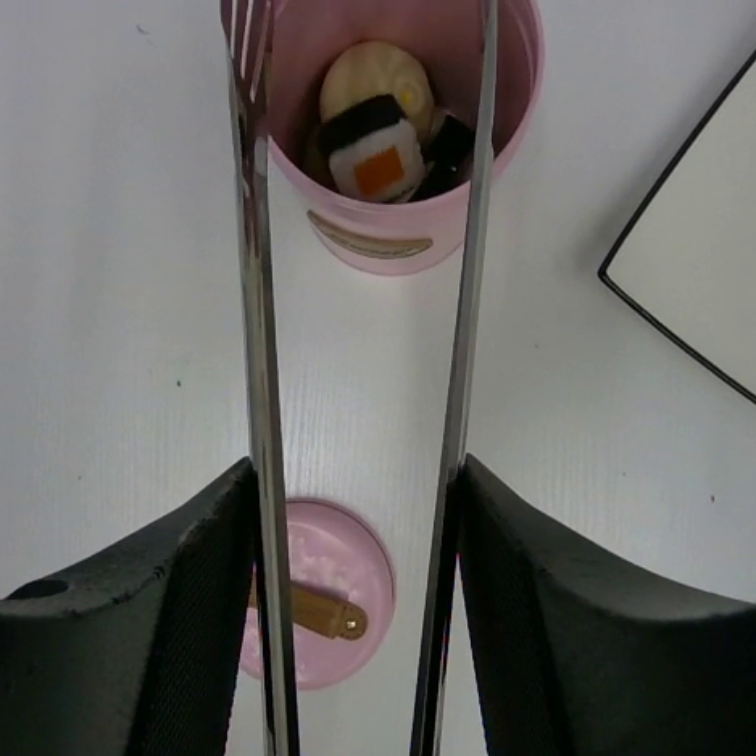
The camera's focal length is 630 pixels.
To line up with the black-rimmed plate at (753, 242), the gripper must shift right.
For alignment with the beige ball at (376, 73), the direction of travel is right.
The arm's lateral step to align the jaws with the lunch box at (429, 218) is 0.028 metres to the right.
Measured against the claw, the pink lid at (334, 564) lies left.
